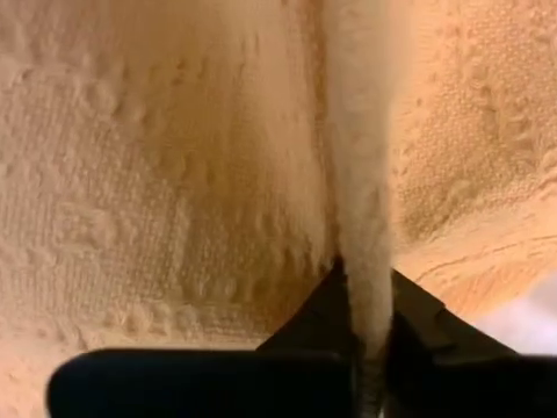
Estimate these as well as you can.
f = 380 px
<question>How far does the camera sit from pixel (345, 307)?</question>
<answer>about 72mm</answer>
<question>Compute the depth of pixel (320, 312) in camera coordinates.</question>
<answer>about 70mm</answer>
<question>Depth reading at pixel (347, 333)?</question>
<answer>about 63mm</answer>
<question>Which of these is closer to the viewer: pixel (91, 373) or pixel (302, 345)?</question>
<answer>pixel (91, 373)</answer>
